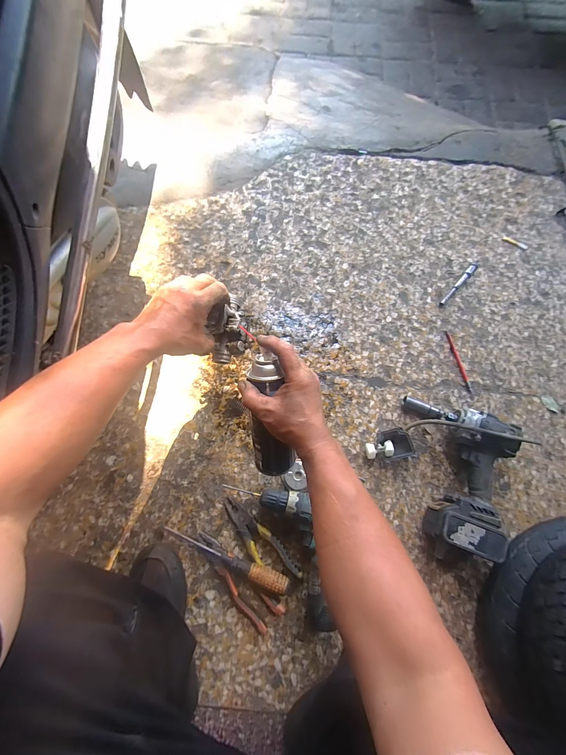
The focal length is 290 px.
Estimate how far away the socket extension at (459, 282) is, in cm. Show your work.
Edge pixels: (477, 262), (439, 307)
Physical size across the view ≈ 13.8 cm
Size in the image = √((477 - 439)² + (307 - 262)²) = 59 px
Depth = focal length · physical size / size in the image = 290 · 13.8 / 59 = 67.8 cm
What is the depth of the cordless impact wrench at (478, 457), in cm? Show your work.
Edge pixels: (461, 409), (460, 557)
Physical size across the view ≈ 28.0 cm
Size in the image = √((461 - 460)² + (557 - 409)²) = 148 px
Depth = focal length · physical size / size in the image = 290 · 28.0 / 148 = 54.9 cm
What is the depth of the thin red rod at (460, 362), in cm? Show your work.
Edge pixels: (446, 331), (471, 394)
Physical size across the view ≈ 15.2 cm
Size in the image = √((471 - 446)² + (394 - 331)²) = 68 px
Depth = focal length · physical size / size in the image = 290 · 15.2 / 68 = 64.8 cm
